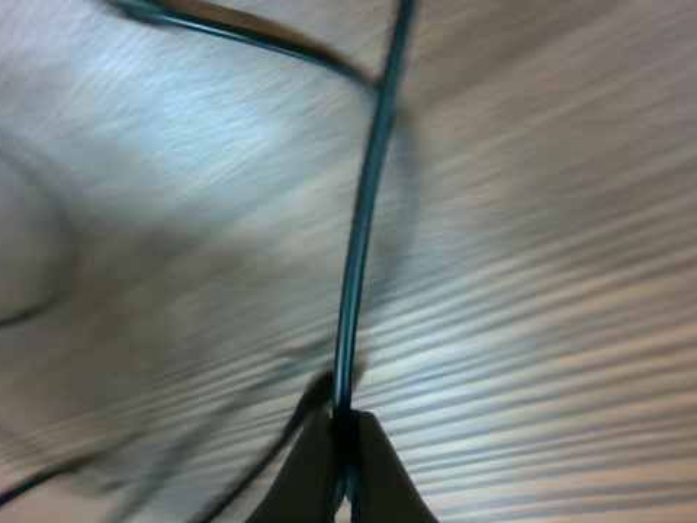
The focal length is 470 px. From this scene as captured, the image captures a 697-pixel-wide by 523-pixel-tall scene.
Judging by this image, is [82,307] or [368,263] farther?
[82,307]

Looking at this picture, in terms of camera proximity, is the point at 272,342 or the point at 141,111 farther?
the point at 272,342

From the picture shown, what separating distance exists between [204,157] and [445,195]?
0.075 m

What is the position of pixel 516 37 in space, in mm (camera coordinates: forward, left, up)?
(106, -38, 51)

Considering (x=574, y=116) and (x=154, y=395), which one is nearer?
(x=574, y=116)

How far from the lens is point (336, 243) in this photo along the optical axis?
0.493ft

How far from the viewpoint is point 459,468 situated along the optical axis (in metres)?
0.191

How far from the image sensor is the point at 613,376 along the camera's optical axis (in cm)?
14.7

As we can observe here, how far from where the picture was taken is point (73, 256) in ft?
0.622

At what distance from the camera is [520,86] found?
112 mm

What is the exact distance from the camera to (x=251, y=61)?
12.7 cm

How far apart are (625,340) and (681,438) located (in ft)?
0.146

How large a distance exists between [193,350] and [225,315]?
0.030 meters

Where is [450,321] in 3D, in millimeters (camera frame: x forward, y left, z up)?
(154, -33, -20)

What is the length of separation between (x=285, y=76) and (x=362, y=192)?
0.038m

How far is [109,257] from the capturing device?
0.184 m

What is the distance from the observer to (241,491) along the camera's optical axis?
0.252 m

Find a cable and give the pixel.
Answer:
(365, 215)
